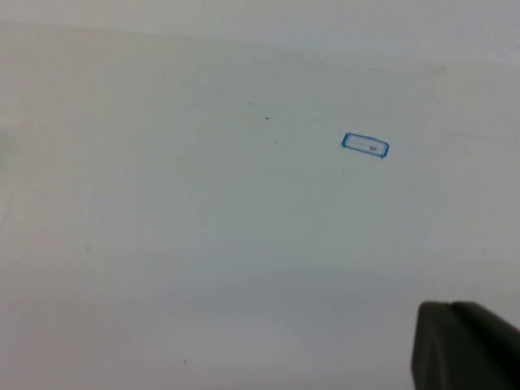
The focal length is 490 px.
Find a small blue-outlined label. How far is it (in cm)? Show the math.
Pixel: (369, 145)
Edges: (344, 138), (387, 150)
Size in the image = √((387 − 344)² + (150 − 138)²) = 45 px
Real size ≈ 3.6 cm
Depth = focal length × real size / size in the image = 490 × 3.6 / 45 = 39.2 cm
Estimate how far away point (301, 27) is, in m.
0.52
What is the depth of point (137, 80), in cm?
44.7
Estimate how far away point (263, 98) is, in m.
0.44
